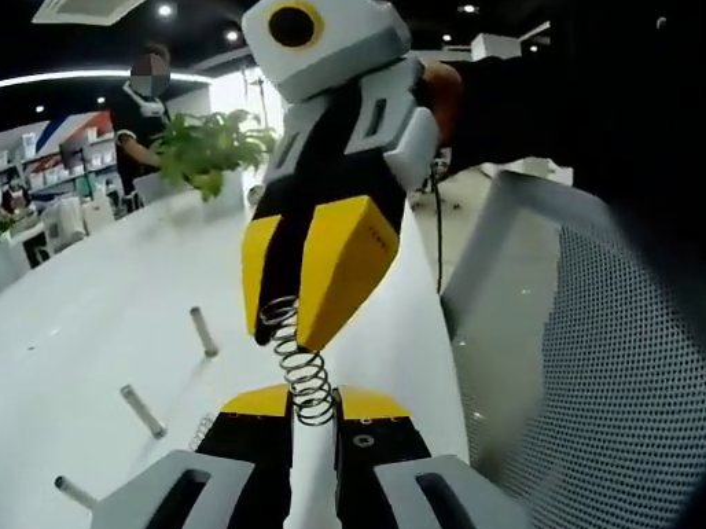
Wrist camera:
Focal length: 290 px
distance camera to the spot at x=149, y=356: 0.26 m.
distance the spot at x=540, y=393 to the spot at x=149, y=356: 0.38 m.
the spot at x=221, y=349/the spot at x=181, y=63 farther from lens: The spot at x=181, y=63.
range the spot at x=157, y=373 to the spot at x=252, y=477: 0.27 m.
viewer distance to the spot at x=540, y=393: 0.17 m.
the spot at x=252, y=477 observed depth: 0.05 m.
